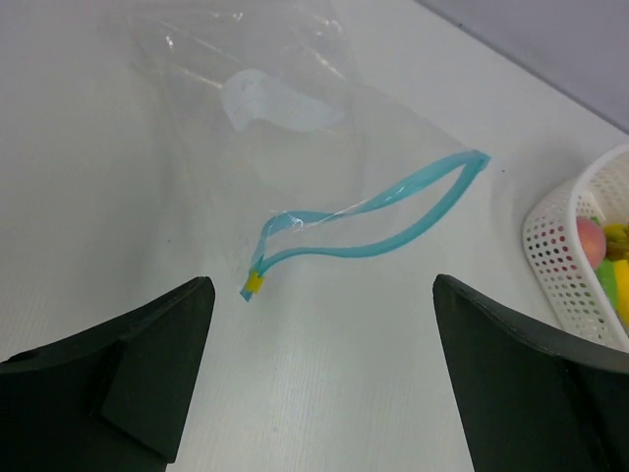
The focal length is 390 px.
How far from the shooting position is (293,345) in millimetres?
352

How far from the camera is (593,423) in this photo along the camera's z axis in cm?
6.0

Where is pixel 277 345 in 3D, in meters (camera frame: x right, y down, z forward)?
(-0.038, 0.098, 0.346)

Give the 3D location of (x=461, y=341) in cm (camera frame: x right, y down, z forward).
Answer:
(4.4, 3.3, 11.9)

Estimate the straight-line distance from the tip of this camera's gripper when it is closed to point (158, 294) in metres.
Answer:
0.21

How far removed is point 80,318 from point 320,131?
0.918 ft

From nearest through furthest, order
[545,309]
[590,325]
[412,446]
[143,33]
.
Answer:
[143,33], [412,446], [590,325], [545,309]

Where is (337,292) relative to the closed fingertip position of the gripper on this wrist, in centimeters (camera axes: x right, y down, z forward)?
(1.7, 3.6, 23.0)

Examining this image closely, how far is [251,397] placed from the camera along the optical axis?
0.33 m

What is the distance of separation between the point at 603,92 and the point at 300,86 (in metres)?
0.54

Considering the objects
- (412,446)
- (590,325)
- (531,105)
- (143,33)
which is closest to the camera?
(143,33)

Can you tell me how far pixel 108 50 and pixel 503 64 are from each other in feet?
1.70

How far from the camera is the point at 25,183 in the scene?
0.29 m

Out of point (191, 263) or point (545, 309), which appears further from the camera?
point (545, 309)

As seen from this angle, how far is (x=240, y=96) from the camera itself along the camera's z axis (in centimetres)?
37.9

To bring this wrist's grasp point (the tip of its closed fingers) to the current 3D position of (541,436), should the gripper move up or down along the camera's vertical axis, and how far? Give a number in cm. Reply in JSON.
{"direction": "down", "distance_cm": 2.0}

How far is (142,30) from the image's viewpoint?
35.2 centimetres

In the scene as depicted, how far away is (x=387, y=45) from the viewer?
18.63 inches

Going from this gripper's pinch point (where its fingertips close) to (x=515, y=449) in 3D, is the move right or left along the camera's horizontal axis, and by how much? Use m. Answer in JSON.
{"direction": "right", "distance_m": 0.043}

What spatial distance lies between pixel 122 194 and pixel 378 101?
0.29m

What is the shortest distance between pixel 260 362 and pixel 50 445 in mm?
281

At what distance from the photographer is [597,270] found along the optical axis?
1.604 feet

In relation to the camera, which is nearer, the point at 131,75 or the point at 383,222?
the point at 131,75

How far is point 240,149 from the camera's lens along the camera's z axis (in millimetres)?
368

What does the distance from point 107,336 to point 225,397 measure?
0.859ft

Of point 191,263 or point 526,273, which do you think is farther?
point 526,273

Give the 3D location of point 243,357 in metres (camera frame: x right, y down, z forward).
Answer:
(-0.066, 0.104, 0.332)
